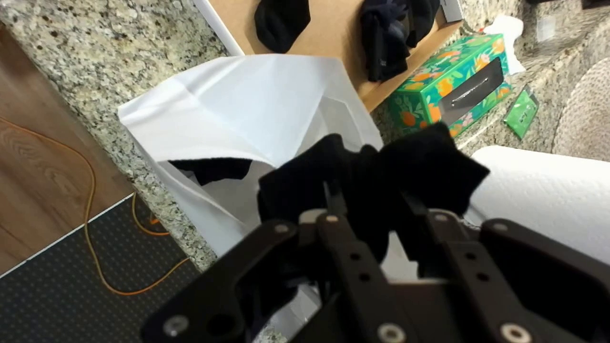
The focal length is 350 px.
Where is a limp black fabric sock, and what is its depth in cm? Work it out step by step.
Location: (282, 18)
Endpoints: (255, 26), (305, 26)
Apparent span = 305 - 255 = 50 px
True span ≈ 7.7 cm
Distance = focal length × true span / apparent span = 350 × 7.7 / 50 = 53.9 cm
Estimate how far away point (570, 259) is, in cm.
10.3
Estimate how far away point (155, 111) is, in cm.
31.8
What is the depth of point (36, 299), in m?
1.165
